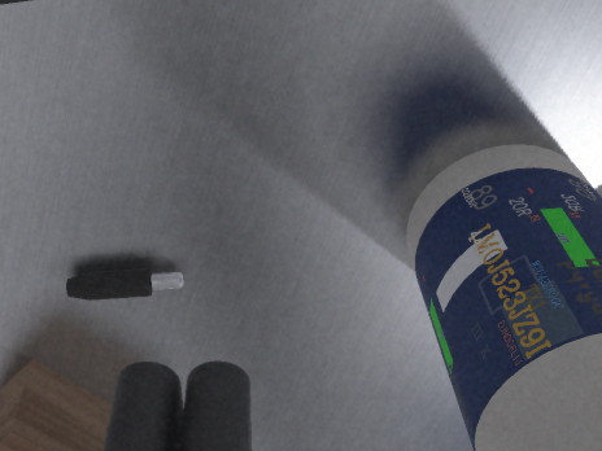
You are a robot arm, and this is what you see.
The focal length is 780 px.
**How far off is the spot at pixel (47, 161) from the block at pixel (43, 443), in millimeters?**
97 millimeters

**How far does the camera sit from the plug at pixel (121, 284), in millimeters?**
257 millimeters

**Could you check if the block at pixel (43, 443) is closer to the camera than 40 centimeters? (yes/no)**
yes

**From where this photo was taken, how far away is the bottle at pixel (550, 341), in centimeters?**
18.1 centimeters

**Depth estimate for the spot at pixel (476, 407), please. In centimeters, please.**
19.2 centimeters

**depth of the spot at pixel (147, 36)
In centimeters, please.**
22.0 centimeters

